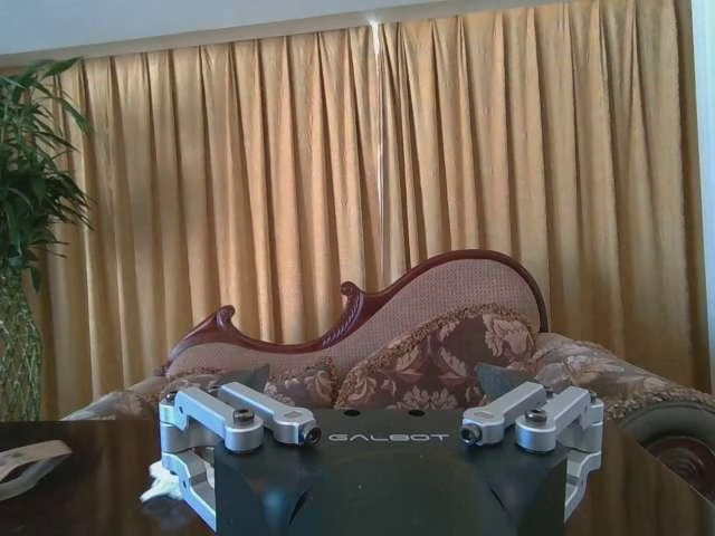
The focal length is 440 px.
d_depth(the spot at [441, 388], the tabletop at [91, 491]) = 1.03 m
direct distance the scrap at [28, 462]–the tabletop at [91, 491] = 0.09 m
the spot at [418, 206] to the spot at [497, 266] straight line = 0.74 m
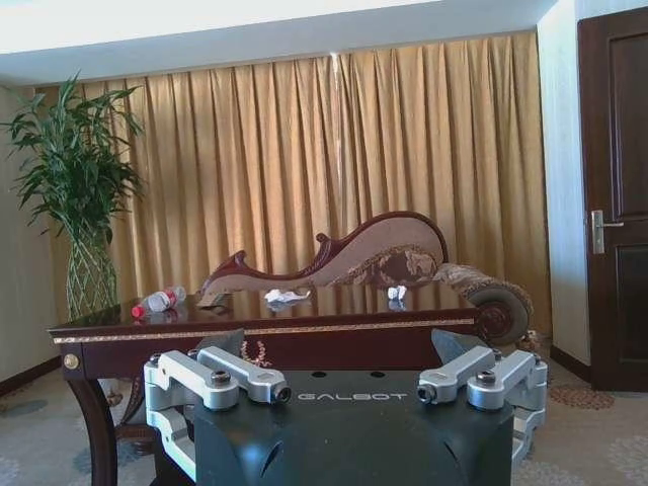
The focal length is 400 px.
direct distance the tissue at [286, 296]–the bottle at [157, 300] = 0.40 m
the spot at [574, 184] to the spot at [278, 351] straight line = 2.14 m
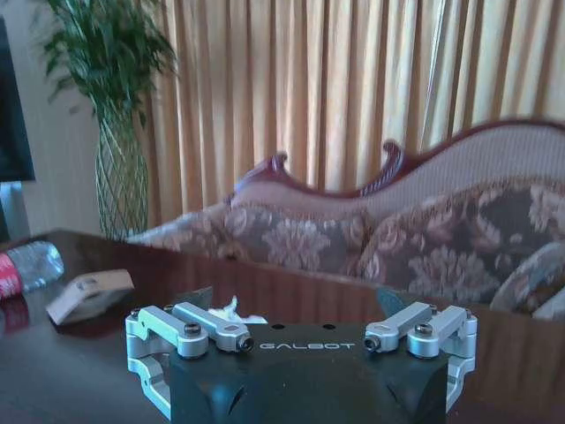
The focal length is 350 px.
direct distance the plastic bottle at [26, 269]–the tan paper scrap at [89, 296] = 0.14 m
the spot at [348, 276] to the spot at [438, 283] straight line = 0.37 m
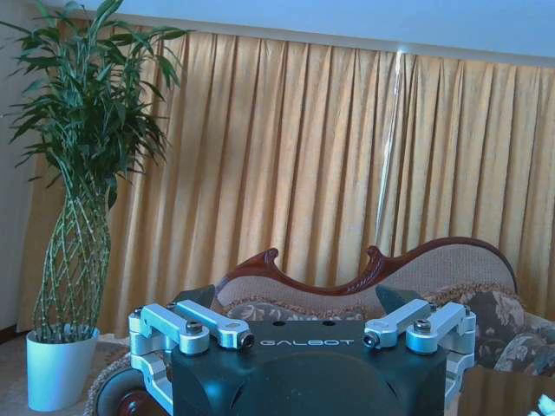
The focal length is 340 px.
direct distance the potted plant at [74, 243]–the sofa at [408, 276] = 1.79 m
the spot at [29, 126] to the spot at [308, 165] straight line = 1.65 m
